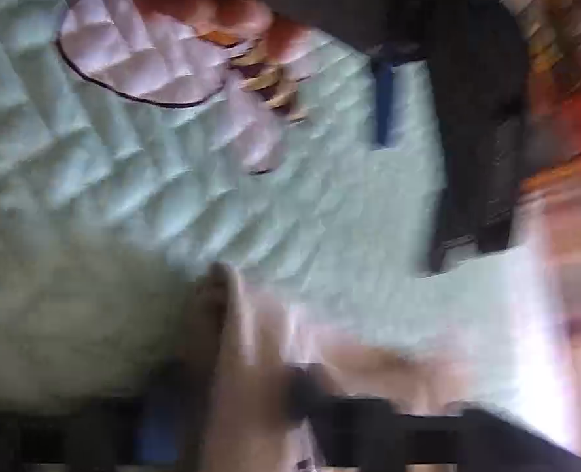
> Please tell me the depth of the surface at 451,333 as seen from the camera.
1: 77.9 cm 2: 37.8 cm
2
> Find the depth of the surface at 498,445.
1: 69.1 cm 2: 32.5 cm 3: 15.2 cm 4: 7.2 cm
4
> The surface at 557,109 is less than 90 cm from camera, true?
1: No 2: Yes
1
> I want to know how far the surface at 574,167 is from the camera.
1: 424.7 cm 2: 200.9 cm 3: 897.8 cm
2
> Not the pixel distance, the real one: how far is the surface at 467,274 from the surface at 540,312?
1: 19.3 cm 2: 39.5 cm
2
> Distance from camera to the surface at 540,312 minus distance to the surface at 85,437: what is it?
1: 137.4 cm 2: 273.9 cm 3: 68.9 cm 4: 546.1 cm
3
